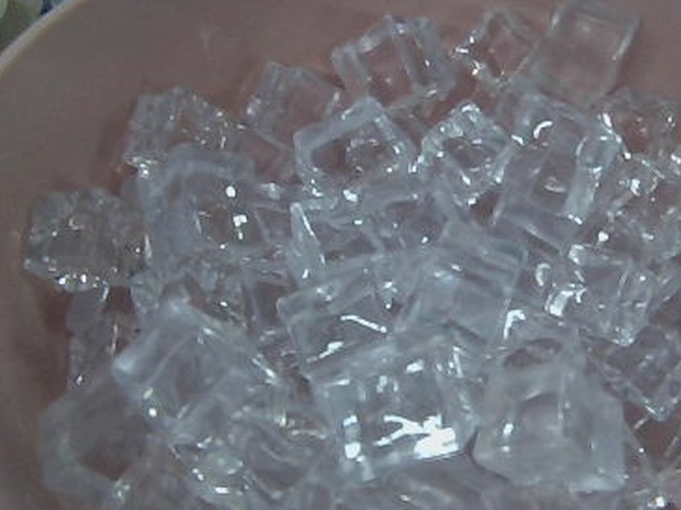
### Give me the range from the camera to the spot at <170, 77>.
8.9 inches

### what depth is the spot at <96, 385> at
6.9 inches

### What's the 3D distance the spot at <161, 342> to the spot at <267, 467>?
1.3 inches

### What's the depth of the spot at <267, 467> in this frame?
6.6 inches

